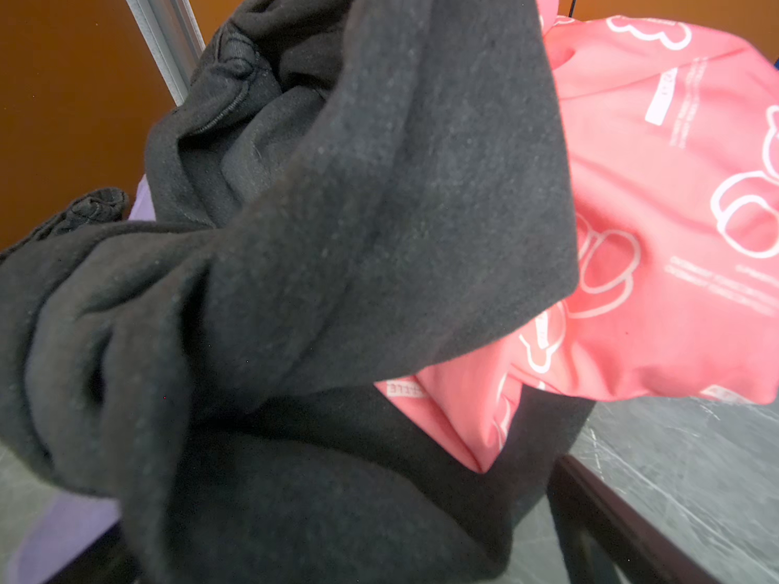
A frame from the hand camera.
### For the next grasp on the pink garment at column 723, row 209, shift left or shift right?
Right

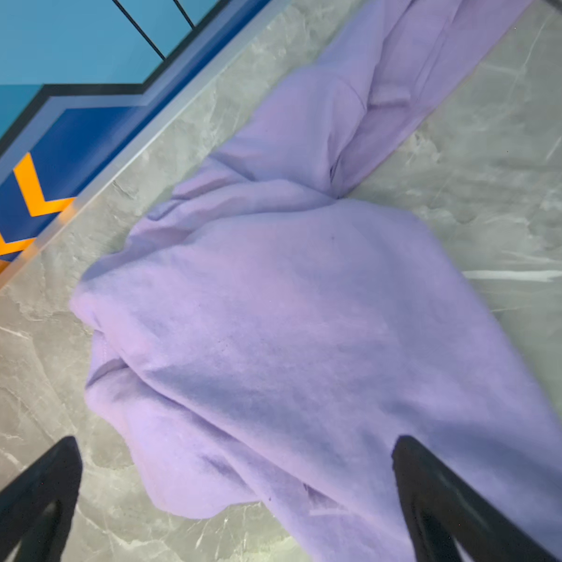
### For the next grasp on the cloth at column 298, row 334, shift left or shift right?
Right

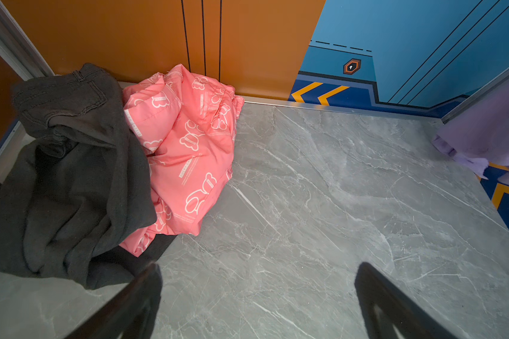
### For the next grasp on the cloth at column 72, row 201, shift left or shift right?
Left

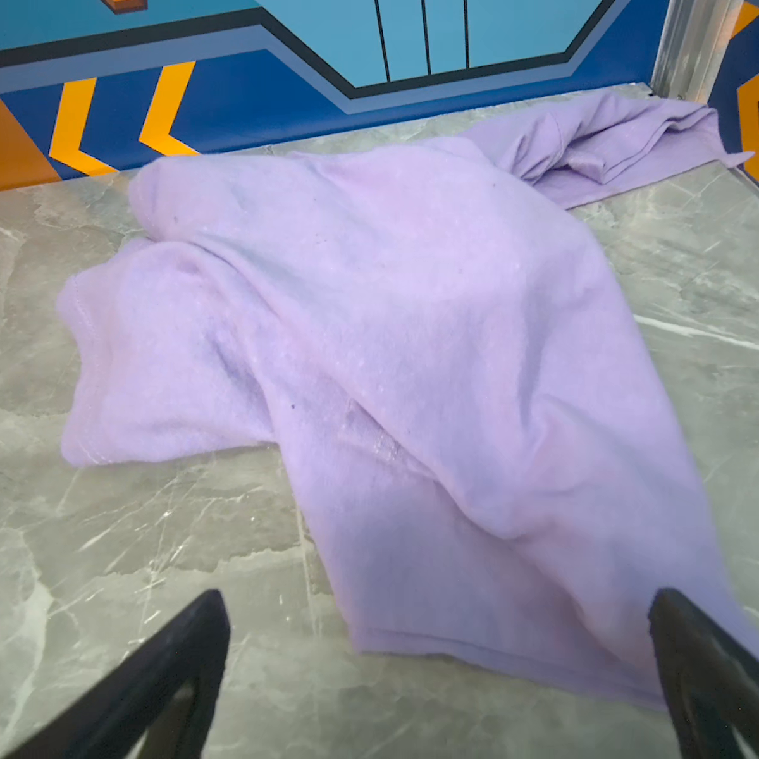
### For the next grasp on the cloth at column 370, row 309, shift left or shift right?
Left

